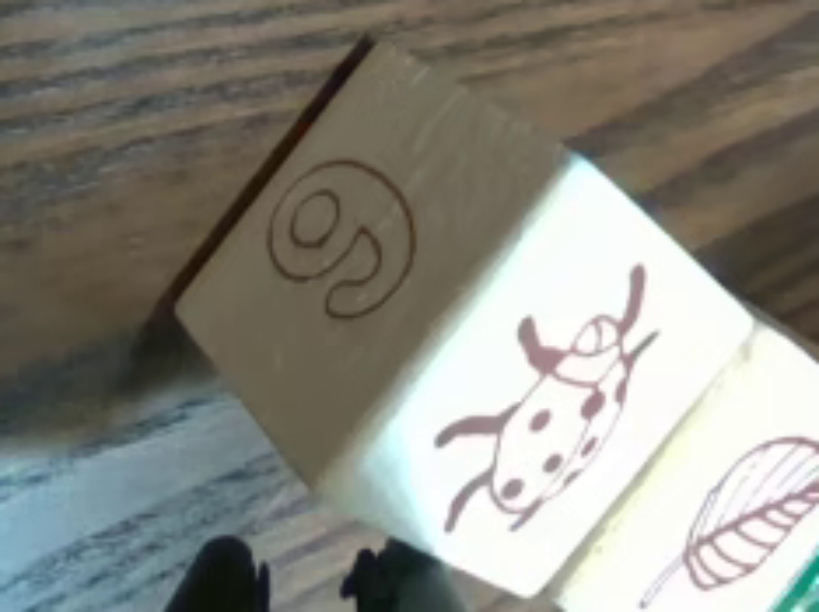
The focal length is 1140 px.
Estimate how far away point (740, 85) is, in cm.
12.6
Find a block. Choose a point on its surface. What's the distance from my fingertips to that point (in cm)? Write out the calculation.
Where the fingertips would meet: pixel (290, 597), depth ~ 9.5 cm
Block: pixel (449, 312), depth ~ 8.1 cm
Ahead = object depth - fingertip depth = 8.1 - 9.5 = -1.4 cm
Right of the fingertips ~ 1.1 cm
Down from the fingertips ~ -2.5 cm
Straight-line distance = sqrt(ahead**2 + right**2 + down**2) = sqrt((-1.4)**2 + 1.1**2 + (-2.5)**2) = 3.1 cm
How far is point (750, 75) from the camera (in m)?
0.126
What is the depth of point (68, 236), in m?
0.096
